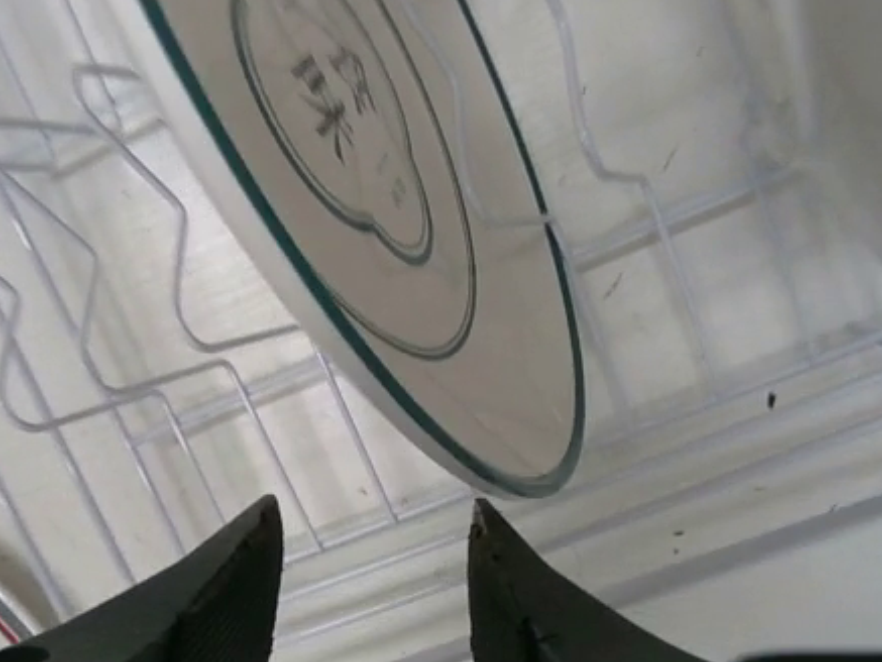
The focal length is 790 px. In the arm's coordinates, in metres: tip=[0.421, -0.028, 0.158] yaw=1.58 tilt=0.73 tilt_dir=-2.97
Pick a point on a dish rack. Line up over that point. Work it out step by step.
Dish rack: at (85, 376)
Where the gripper would land: (447, 408)
Error right in the picture ≈ -0.143 m
Error up in the picture ≈ 0.008 m
Picture right, in the arm's axes = (cos(yaw), sin(yaw)) = (cos(1.58), sin(1.58)) = (-0.009, 1.000)
Picture up, in the arm's axes = (-sin(yaw), cos(yaw)) = (-1.000, -0.009)
Move = error right · picture right + error up · picture up = -0.143 · (-0.009, 1.000) + 0.008 · (-1.000, -0.009) = (-0.007, -0.143) m
Target = tip + move = (0.421, -0.028) + (-0.007, -0.143) = (0.414, -0.171) m
Length of the move = √((-0.007)² + (-0.143)²) = 0.143 m
Already lined up (within 0.02 m)? 0.143 ≥ 0.02, so no
